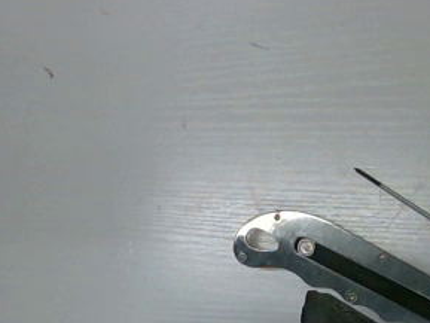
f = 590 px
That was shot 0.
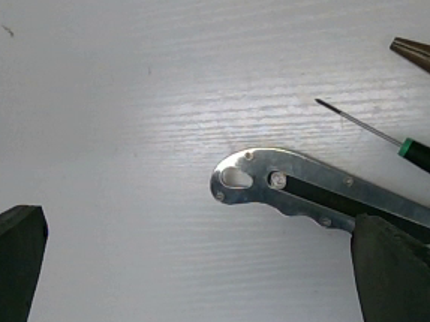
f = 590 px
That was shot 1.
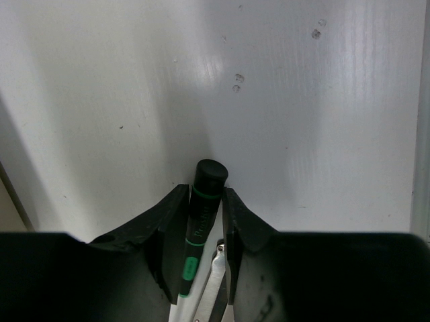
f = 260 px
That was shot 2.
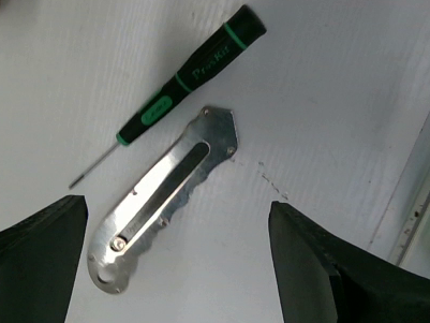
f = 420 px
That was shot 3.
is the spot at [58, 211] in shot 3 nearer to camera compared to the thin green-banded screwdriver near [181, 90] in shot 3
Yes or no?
Yes
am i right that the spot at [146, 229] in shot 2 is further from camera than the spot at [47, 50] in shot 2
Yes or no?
No
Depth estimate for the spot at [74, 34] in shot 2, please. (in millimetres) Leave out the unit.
126
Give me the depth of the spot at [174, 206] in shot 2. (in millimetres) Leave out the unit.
110
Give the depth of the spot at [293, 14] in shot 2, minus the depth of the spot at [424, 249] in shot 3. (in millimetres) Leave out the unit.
-130
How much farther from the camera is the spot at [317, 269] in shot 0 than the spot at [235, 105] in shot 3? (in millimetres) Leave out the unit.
54
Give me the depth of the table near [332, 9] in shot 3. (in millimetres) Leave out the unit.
207
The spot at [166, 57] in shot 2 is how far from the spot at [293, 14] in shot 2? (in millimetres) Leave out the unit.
61
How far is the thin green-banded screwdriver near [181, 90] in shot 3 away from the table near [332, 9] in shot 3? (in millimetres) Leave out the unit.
83
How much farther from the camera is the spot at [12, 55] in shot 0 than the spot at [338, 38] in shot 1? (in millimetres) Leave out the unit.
66
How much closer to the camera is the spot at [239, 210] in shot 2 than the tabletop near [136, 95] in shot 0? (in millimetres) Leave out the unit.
229
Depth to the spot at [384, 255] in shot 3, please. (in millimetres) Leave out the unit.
248
